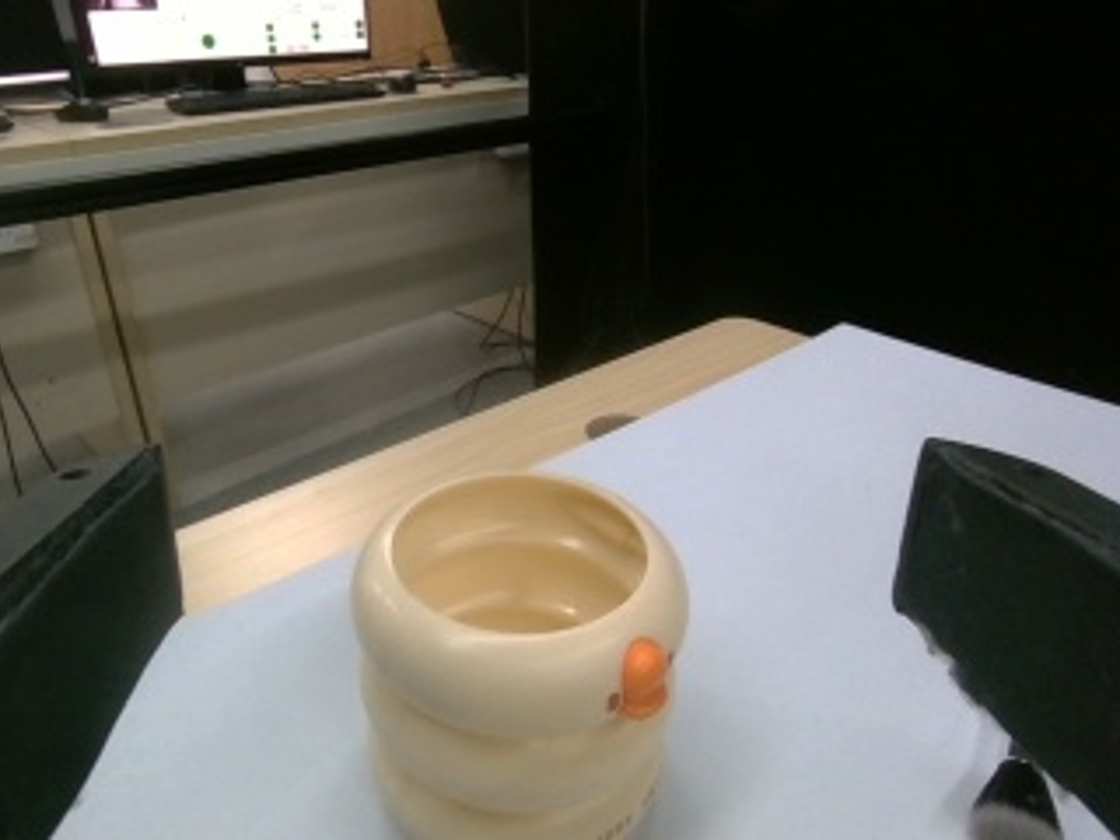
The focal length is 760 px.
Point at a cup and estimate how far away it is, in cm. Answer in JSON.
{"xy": [519, 673], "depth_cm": 19.4}
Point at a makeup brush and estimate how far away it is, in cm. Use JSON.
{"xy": [1013, 799], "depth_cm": 24.2}
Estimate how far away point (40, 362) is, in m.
1.271
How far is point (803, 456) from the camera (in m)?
0.454
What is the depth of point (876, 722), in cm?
28.7
